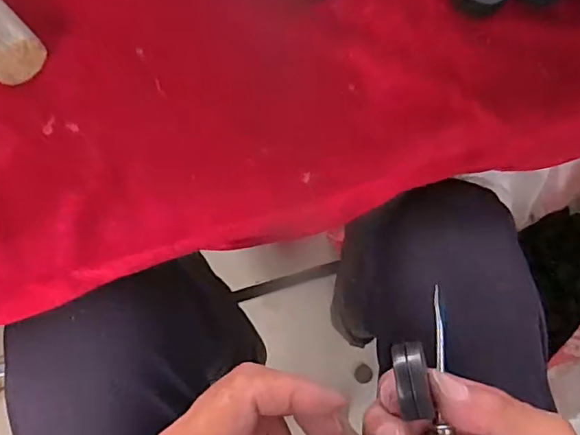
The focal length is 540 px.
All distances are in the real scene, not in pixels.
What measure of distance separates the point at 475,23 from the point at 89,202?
9.02 inches

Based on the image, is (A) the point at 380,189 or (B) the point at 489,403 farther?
(A) the point at 380,189

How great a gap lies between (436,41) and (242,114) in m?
0.115

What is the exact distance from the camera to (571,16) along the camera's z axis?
0.981 ft

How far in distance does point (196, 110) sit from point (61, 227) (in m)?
0.090

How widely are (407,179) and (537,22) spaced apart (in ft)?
0.374

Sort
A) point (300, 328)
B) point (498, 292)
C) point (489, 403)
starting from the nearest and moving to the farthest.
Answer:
1. point (489, 403)
2. point (498, 292)
3. point (300, 328)

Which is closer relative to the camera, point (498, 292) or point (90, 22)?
point (90, 22)

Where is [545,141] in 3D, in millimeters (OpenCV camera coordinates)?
(149, -43, 306)

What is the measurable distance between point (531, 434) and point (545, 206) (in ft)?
2.163

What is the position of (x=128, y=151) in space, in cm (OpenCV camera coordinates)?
(-8.2, -3.3, 28.6)

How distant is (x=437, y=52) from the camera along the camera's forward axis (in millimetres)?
300

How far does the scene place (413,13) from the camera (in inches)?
11.90

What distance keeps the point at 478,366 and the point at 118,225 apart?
0.733 ft

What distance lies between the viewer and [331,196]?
295 millimetres

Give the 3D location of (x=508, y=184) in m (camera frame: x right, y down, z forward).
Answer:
(0.307, -0.045, 0.737)

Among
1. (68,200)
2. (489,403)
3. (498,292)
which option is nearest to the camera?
(489,403)

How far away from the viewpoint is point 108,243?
27.8 cm

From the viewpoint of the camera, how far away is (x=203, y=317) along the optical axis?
2.120 feet

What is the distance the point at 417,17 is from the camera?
302 mm

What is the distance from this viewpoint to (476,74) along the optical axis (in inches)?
11.82

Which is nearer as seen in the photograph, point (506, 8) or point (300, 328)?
point (506, 8)

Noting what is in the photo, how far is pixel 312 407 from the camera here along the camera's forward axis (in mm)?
222
